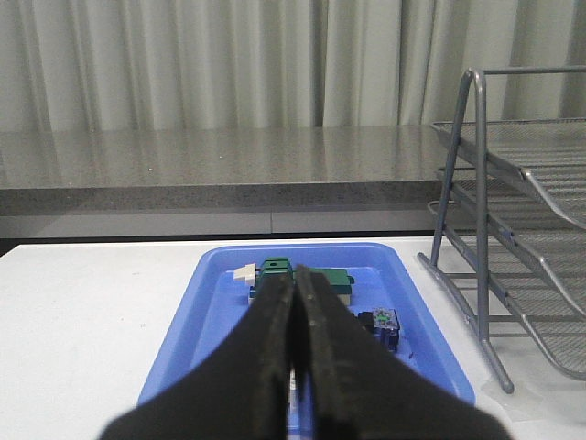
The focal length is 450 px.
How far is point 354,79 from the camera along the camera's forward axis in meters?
1.204

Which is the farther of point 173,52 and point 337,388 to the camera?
point 173,52

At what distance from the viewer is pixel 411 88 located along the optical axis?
1.197 metres

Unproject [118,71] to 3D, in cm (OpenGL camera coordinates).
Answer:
(-46.8, 34.1, -120.9)

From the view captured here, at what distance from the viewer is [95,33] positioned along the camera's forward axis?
115.2 centimetres

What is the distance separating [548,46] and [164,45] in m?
0.992

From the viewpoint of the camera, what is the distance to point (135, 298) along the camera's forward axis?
563mm

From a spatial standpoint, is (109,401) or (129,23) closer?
(109,401)

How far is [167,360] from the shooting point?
404 millimetres

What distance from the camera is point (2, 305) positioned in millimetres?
552

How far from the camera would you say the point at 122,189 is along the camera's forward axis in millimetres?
708

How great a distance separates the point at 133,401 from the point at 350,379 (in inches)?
15.24

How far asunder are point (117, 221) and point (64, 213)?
0.274 ft

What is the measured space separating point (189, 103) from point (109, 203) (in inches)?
22.74

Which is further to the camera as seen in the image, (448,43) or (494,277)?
(448,43)

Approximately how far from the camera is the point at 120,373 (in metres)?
0.430

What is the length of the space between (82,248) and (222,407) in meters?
0.727

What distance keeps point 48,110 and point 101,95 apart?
0.525 ft

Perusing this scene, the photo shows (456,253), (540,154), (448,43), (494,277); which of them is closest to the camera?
(494,277)

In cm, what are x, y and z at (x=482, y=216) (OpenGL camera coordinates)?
(17.8, -1.6, -42.4)

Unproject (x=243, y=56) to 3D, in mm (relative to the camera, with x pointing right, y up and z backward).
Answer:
(-133, 377, -1185)

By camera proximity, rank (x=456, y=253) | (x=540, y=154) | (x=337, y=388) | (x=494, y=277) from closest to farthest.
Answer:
1. (x=337, y=388)
2. (x=494, y=277)
3. (x=540, y=154)
4. (x=456, y=253)

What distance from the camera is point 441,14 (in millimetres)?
1134
